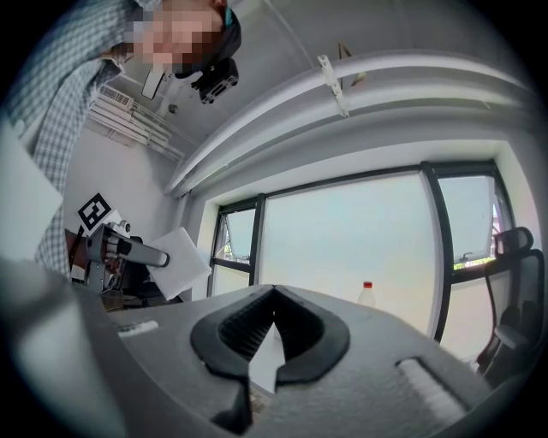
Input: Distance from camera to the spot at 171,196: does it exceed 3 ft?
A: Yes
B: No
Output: A
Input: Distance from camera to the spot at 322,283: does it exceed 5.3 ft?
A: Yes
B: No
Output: B
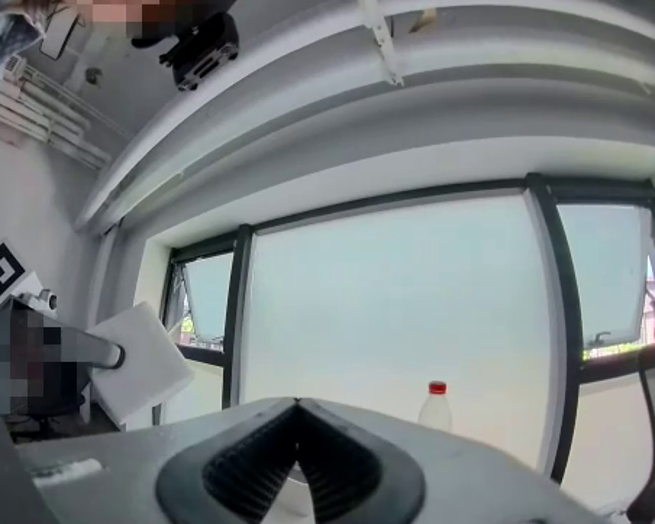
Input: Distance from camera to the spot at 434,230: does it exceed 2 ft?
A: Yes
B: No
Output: A
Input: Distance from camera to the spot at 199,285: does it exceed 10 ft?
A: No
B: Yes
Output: A
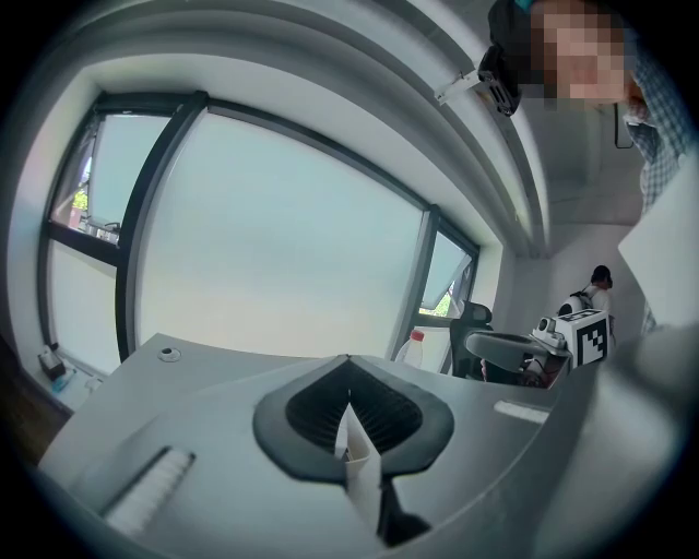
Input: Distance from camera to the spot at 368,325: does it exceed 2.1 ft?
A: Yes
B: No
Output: A
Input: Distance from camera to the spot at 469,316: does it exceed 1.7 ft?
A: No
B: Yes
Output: B
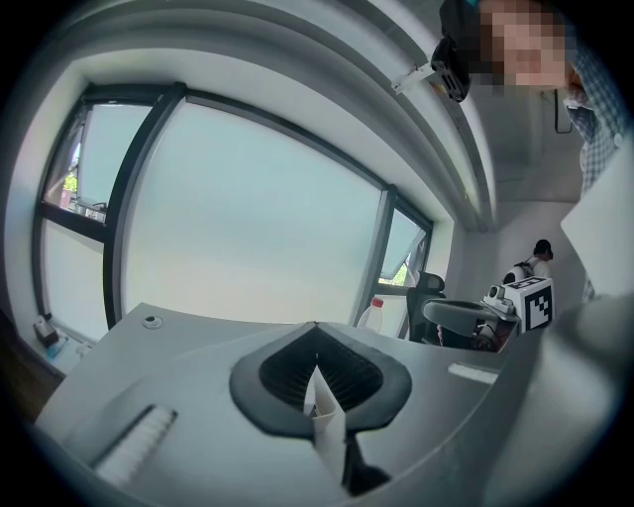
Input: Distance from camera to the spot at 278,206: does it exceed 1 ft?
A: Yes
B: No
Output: A
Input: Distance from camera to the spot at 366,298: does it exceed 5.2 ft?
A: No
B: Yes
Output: A
